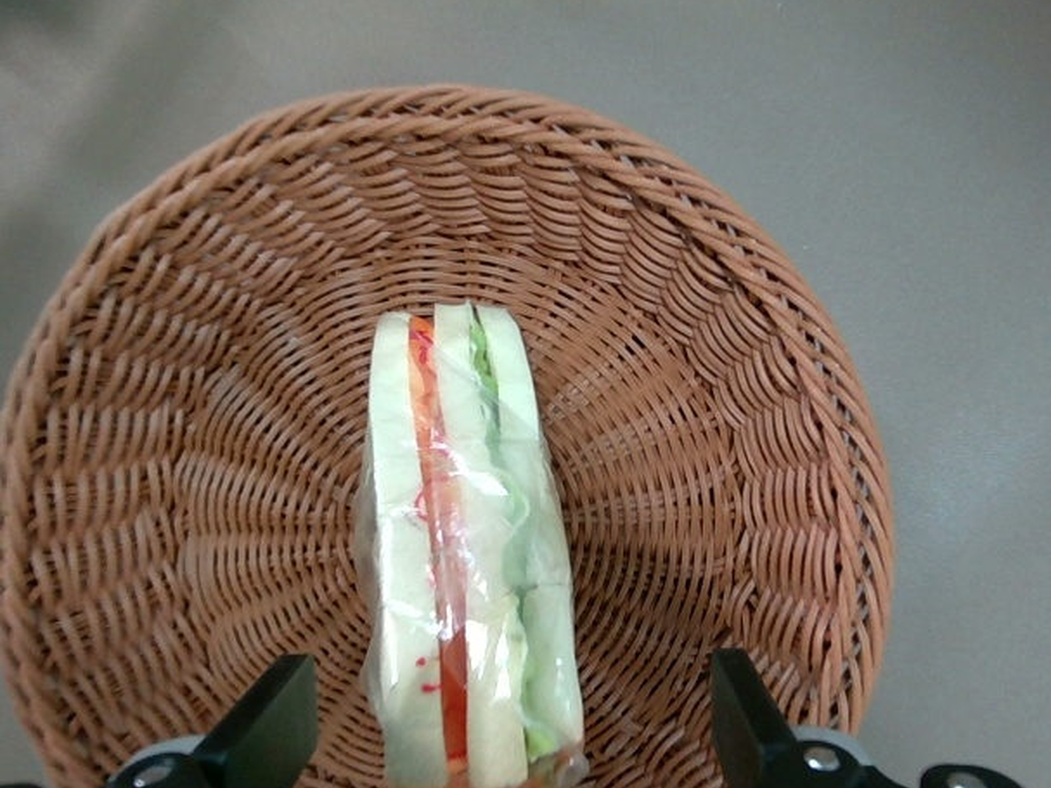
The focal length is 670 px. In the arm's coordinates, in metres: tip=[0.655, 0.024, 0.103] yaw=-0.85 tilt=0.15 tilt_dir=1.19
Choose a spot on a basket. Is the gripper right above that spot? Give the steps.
Basket: at (182, 439)
Spot straight below the gripper: (509, 630)
Error right in the image ≈ -0.141 m
Error up in the image ≈ 0.040 m
Image right, in the arm's axes = (cos(yaw), sin(yaw)) = (cos(-0.85), sin(-0.85)) = (0.660, -0.751)
Image up, in the arm's axes = (-sin(yaw), cos(yaw)) = (0.751, 0.660)
Move = error right * image right + error up * image up = -0.141 * (0.660, -0.751) + 0.040 * (0.751, 0.660) = (-0.063, 0.132) m
Target = tip + move = (0.655, 0.024) + (-0.063, 0.132) = (0.592, 0.156) m
Length of the move = sqrt((-0.063)^2 + 0.132^2) = 0.146 m
Lined up (within 0.02 m)? 0.146 >= 0.02, so no
